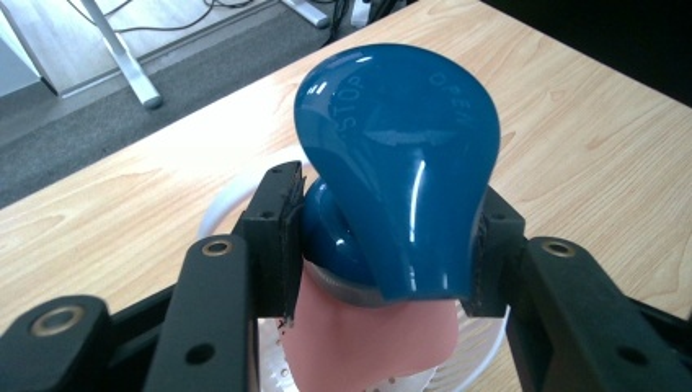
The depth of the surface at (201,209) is 0.289 metres.
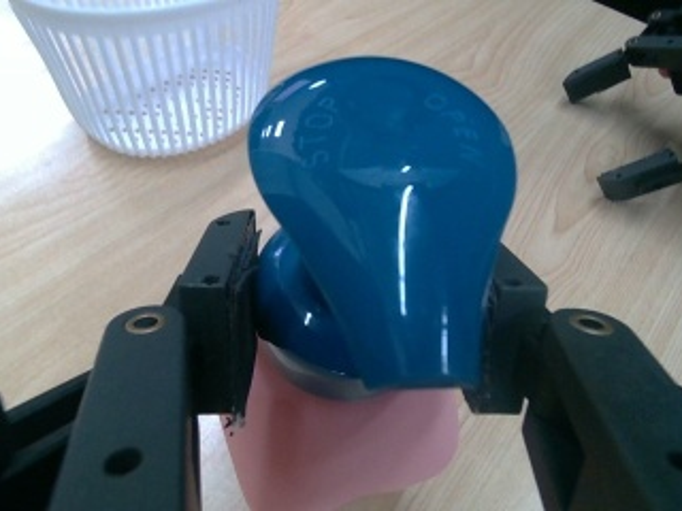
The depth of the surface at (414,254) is 0.072 metres.
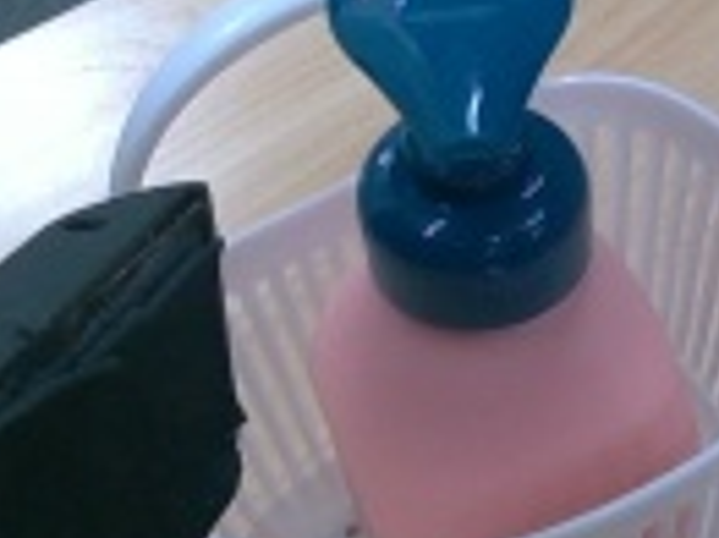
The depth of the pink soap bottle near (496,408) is 0.197 metres.
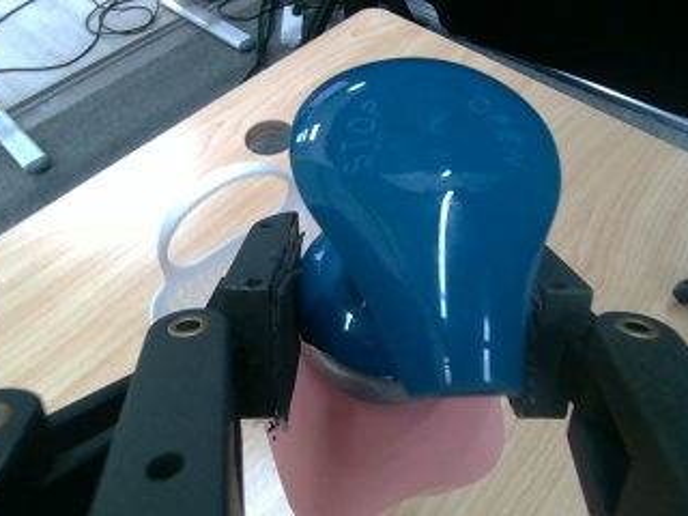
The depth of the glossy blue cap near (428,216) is 0.074 metres.
